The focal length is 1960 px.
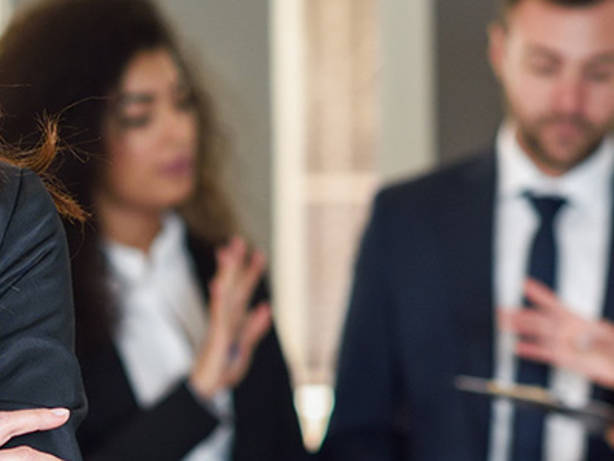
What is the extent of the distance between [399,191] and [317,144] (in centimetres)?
448

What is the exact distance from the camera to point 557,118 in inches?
124

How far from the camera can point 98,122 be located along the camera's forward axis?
3105mm

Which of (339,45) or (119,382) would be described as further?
(339,45)

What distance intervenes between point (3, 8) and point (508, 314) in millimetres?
4476

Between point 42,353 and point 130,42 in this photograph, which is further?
point 130,42

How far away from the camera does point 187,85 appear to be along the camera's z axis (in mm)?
3202

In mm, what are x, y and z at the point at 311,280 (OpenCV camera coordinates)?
(17, 198, 7727)

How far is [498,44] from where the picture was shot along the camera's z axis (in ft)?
10.9

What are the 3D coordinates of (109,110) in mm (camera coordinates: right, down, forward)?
(-316, -191, 3110)

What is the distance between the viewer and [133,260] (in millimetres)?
3150

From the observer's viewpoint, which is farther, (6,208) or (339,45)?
(339,45)

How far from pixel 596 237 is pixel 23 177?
159 cm

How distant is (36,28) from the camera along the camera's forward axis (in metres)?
3.17

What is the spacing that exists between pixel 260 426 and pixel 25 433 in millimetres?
1432

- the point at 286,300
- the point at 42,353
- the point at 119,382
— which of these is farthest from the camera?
the point at 286,300

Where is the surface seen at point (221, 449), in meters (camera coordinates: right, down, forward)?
(-0.14, 0.35, 3.12)

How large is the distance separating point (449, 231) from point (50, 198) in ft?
4.86

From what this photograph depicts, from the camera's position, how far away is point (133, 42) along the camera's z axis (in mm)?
3154

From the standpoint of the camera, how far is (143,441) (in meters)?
2.92

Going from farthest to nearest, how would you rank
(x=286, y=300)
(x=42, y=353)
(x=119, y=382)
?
(x=286, y=300) → (x=119, y=382) → (x=42, y=353)

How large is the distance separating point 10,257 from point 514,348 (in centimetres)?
155

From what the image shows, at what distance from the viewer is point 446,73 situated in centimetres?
442
